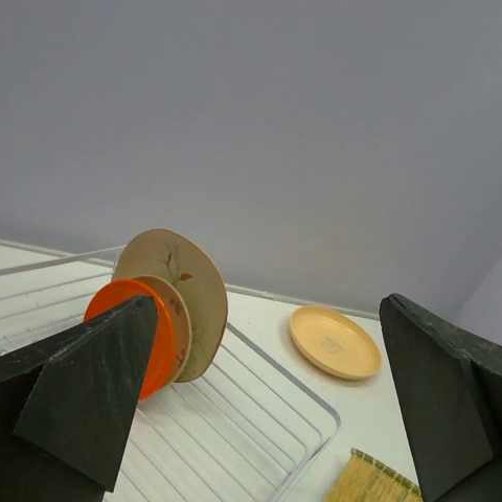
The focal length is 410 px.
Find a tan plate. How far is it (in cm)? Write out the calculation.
Position in the image: (328, 339)
Opposite edges: (292, 315), (375, 371)
Size in pixels = sqrt((375 - 292)**2 + (371 - 315)**2) = 100 px
True size ~ 19.6 cm
Distance = focal length * true size / size in pixels = 410 * 19.6 / 100 = 80.4 cm
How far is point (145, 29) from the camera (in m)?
0.597
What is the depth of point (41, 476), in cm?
8.0
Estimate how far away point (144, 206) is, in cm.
74.6
